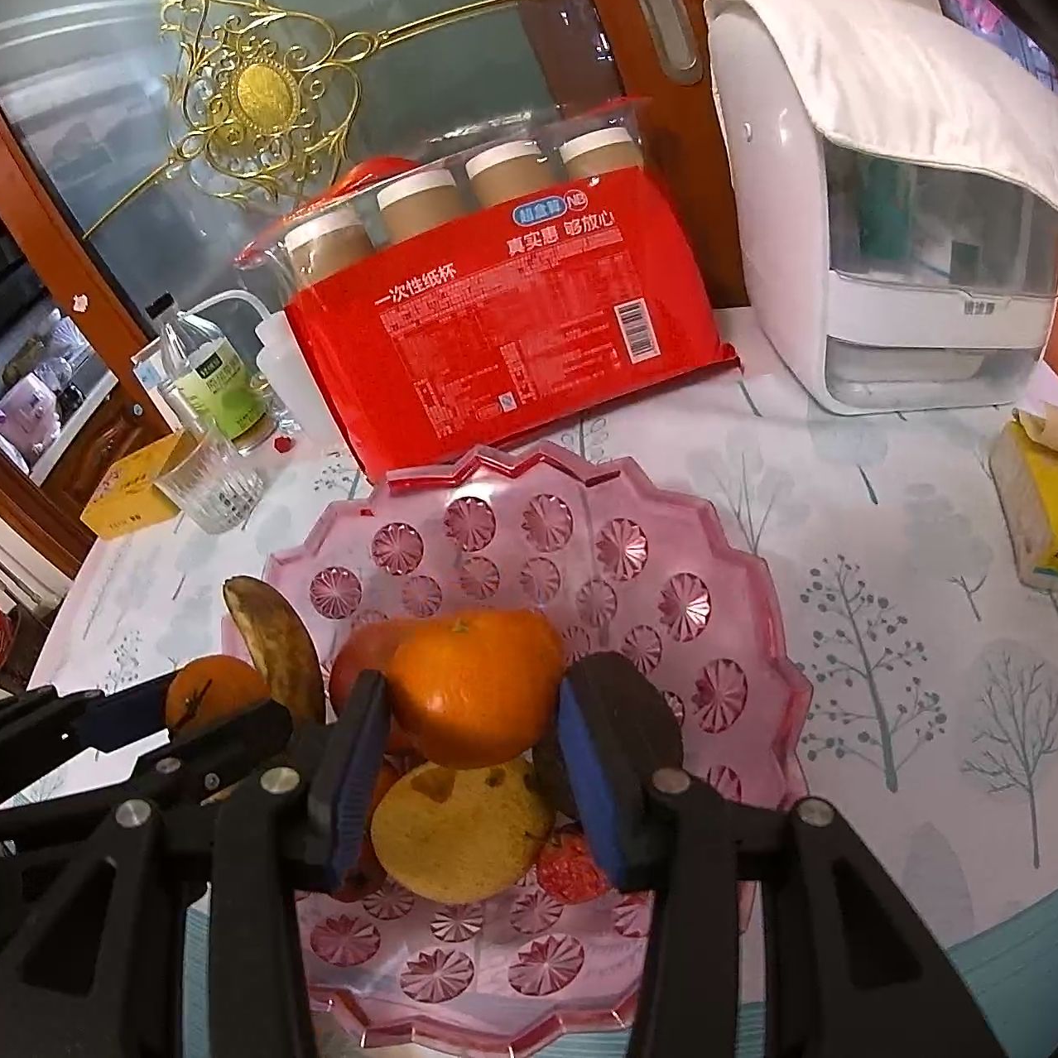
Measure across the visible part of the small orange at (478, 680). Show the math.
True size ~ 3.7 cm
Edge pixels: (465, 611), (494, 765)
Apparent size = sqrt((494 - 465)**2 + (765 - 611)**2) = 157 px
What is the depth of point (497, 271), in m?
0.279
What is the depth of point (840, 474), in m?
0.253
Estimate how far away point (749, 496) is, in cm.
27.0
